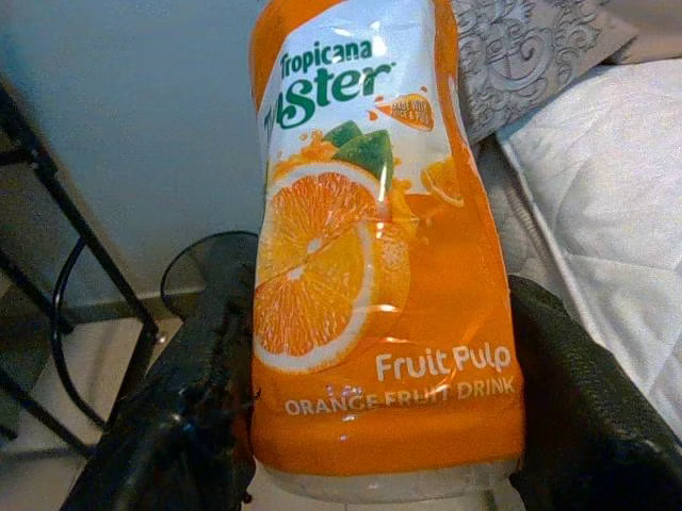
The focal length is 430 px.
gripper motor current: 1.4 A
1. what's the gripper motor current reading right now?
the gripper motor current is 1.4 A.
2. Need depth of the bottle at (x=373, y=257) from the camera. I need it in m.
Roughly 0.066 m.
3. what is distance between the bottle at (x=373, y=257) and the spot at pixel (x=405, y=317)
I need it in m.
Roughly 0.010 m.
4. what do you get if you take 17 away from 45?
28
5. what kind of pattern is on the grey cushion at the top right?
it has an ornate, swirly raised pattern.
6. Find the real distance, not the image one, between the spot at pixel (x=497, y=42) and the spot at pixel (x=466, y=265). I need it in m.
It's about 0.476 m.
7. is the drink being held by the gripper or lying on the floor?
it's being held up between the two black gripper fingers.
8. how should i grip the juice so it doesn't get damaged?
hold it around the middle with gentle, even pressure, since it looks like soft plastic that could dent.
